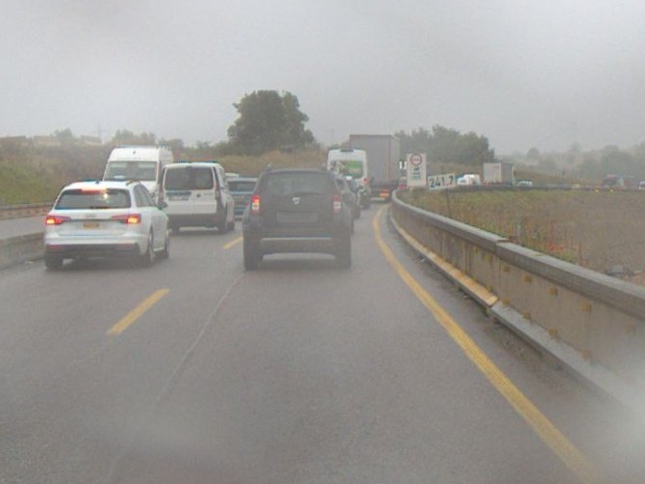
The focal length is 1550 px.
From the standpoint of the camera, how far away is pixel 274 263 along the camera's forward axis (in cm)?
2507

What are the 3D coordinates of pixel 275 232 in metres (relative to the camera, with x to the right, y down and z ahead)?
(-0.76, -0.16, 25.06)

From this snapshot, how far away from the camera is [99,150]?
2513 cm

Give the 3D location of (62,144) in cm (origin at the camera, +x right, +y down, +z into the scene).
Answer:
(-420, -150, 2502)

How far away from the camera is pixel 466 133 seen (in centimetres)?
3099

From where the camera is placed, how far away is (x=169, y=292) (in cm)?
2071

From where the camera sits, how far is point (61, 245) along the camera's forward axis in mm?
25042

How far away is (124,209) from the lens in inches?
993

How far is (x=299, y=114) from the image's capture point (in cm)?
3111

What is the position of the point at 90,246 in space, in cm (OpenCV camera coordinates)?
(-374, 7, 2499)

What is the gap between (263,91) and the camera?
24.9 metres

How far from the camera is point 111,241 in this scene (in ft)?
82.3

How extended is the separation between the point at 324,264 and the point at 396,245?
620cm

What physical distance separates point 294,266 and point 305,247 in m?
0.35
